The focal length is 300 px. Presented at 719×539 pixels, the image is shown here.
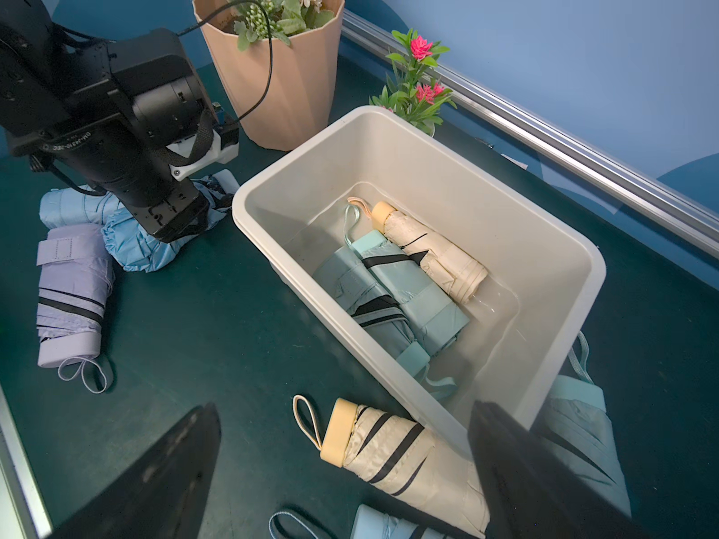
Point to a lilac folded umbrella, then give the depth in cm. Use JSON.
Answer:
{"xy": [72, 289], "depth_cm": 33.5}

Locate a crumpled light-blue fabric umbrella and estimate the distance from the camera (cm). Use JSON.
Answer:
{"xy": [138, 248], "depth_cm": 35.3}

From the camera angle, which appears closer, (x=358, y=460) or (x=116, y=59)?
(x=116, y=59)

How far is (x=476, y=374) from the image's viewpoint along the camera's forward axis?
0.350 meters

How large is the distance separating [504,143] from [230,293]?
49.7 centimetres

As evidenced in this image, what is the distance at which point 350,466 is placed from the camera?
30.2 centimetres

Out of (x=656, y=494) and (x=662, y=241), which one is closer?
(x=656, y=494)

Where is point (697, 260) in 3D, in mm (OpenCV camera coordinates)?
(476, -13, 463)

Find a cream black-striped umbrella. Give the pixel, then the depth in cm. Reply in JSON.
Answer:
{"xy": [403, 457], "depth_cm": 29.8}

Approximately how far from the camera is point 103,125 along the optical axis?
21.6 cm

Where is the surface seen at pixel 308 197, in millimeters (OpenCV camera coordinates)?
(-63, -82, 362)

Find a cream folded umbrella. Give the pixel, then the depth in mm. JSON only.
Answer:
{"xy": [431, 252], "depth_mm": 384}

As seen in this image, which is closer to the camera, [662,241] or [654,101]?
[654,101]

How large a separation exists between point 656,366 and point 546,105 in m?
0.354

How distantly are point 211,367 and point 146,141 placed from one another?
23.4cm

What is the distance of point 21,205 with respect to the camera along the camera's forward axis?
419 mm

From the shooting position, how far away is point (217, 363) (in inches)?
13.76

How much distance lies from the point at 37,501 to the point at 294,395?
0.830ft

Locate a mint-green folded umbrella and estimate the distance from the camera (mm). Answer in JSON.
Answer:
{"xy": [403, 289], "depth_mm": 369}

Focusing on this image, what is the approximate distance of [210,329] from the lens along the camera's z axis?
14.45 inches

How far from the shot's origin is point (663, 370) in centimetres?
40.3

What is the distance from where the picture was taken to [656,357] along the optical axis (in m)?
0.411
